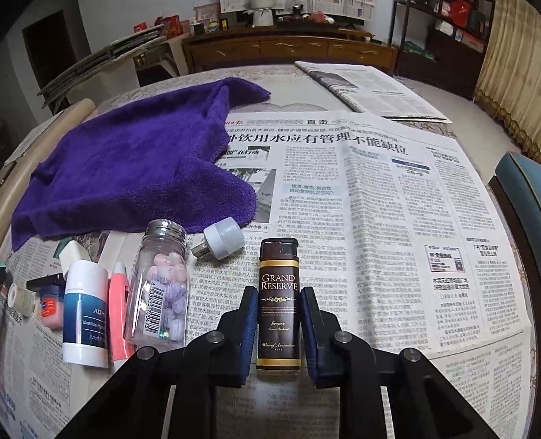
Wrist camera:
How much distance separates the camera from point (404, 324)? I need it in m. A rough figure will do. 0.11 m
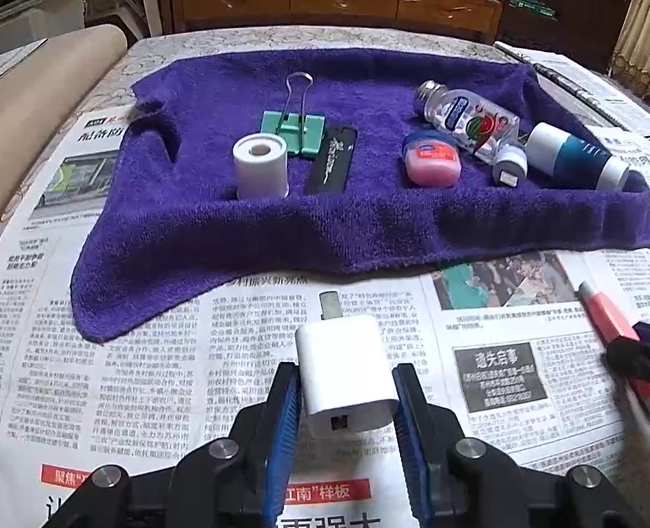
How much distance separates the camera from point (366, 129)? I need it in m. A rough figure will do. 0.27 m
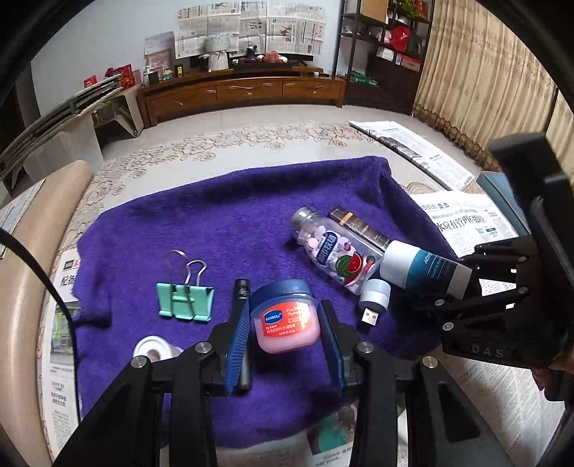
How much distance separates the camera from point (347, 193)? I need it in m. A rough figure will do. 0.25 m
